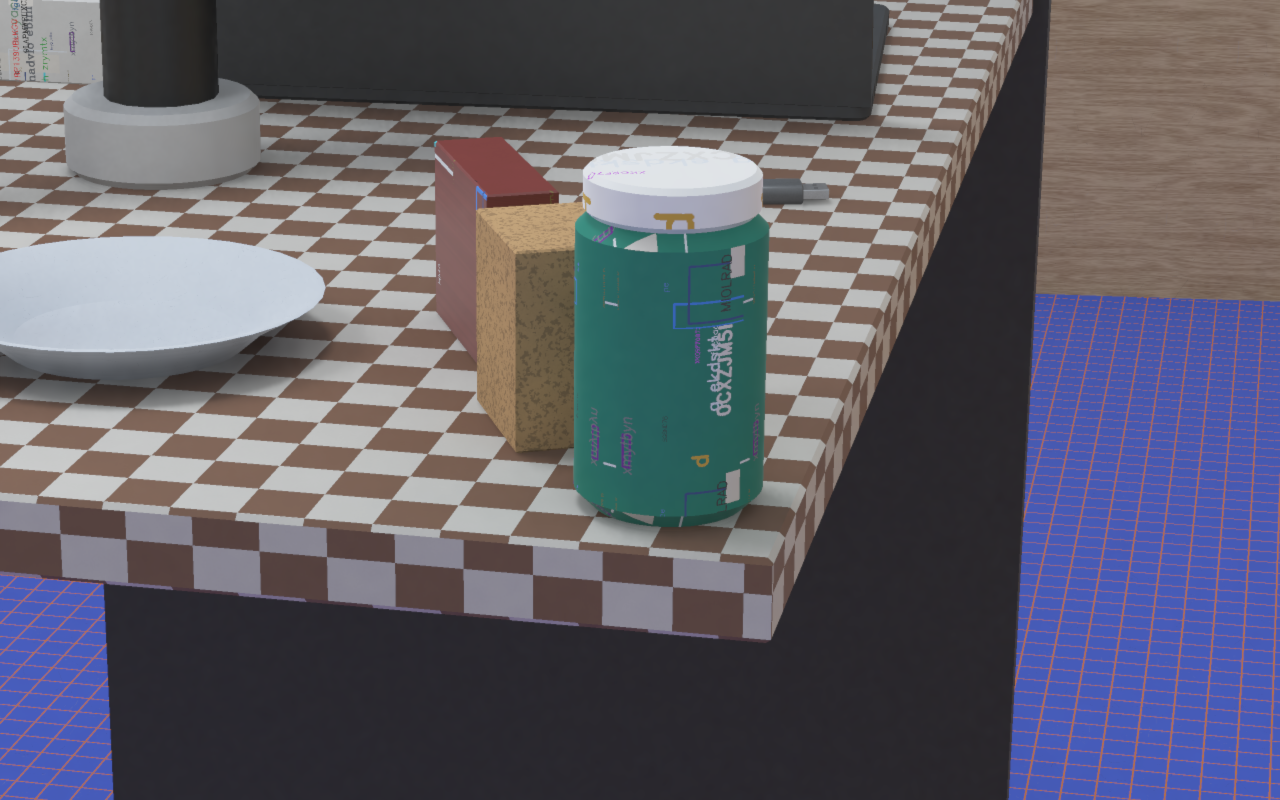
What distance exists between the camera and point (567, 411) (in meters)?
1.124

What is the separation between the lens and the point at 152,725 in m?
2.274

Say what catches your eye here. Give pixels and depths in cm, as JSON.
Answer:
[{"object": "laptop", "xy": [564, 54], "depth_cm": 159.2}, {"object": "plate", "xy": [144, 304], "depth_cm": 127.4}]

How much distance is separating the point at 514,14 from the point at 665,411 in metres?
0.584

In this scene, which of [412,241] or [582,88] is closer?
[412,241]

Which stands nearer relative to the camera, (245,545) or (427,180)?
(245,545)

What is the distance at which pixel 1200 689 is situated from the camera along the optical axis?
322.4 cm

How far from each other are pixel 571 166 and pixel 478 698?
2.568 feet

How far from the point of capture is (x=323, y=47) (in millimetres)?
1606

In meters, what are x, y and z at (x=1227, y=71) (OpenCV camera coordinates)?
(0.814, -0.455, 4.407)

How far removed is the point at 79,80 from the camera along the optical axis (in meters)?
1.651

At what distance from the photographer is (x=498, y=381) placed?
1140 mm

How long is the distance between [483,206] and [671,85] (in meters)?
0.425

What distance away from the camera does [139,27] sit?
1.447 metres

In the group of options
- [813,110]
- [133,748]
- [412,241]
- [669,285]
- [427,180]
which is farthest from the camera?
[133,748]

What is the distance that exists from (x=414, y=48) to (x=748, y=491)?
59.6 centimetres

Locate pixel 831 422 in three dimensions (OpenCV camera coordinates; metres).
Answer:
(0.070, 0.008, 1.162)

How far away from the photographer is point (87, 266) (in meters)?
1.289
